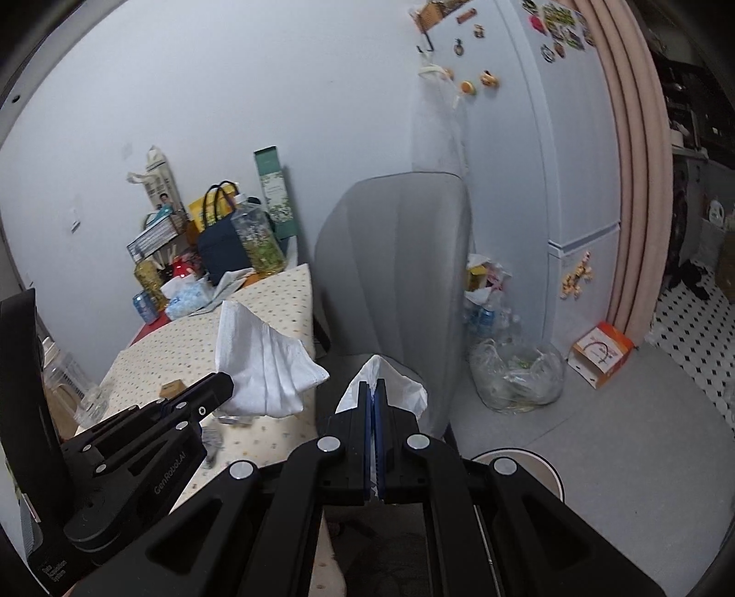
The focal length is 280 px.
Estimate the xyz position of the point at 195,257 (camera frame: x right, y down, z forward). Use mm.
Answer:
(-675, -225, 944)

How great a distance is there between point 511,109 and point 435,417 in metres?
0.872

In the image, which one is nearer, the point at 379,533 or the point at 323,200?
the point at 379,533

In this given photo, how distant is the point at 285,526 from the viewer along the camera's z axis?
0.048 m

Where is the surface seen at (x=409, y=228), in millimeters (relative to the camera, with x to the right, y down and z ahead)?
(86, -173, 546)

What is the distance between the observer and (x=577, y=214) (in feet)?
2.145

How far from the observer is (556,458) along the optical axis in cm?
71.2

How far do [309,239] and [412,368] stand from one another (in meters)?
0.690

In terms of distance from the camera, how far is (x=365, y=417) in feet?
0.318

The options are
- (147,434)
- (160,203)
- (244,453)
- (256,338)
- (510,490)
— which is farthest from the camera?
(160,203)

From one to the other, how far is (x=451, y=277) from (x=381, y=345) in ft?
1.334

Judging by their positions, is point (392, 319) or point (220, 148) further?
point (220, 148)

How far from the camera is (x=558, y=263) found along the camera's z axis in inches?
28.89

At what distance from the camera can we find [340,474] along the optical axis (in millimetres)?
71

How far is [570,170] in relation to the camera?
57.4 centimetres

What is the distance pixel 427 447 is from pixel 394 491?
1.7cm

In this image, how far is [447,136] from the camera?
3.086ft
